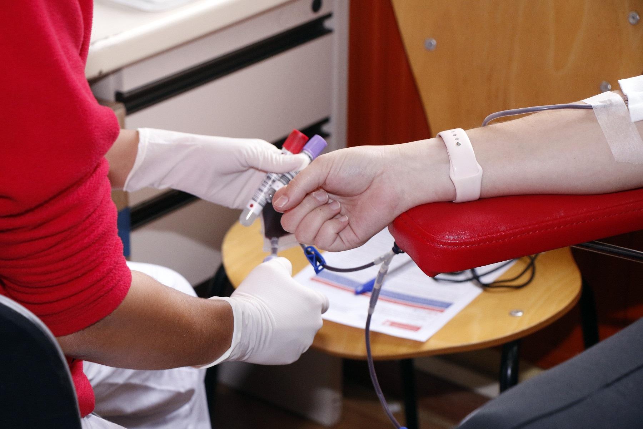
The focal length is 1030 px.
**Question:** what is distance between the blood collection tube @ (x=270, y=179) and the black cable @ (x=498, y=282)
Report lengths in inches.
**Answer:** About 13.0 inches.

**Question:** Camera-to-white latex glove @ (x=206, y=165) range, in inches?
**Answer:** About 46.6 inches.

**Question:** camera to the black cable distance pls
Report lengths in inches.
**Answer:** About 49.6 inches.

**Question:** How far would I have to move to get from the white wristband @ (x=462, y=165) to pixel (x=620, y=142) in a straight line, in inches?
**Answer:** About 5.6 inches.

**Question:** Could you estimate how far the purple-capped blood tube @ (x=311, y=155) is from the camera, in inches?
**Answer:** About 44.3 inches.

**Question:** Out of the white wristband and the blood collection tube @ (x=270, y=179), which is closer in?
**Answer:** The white wristband.

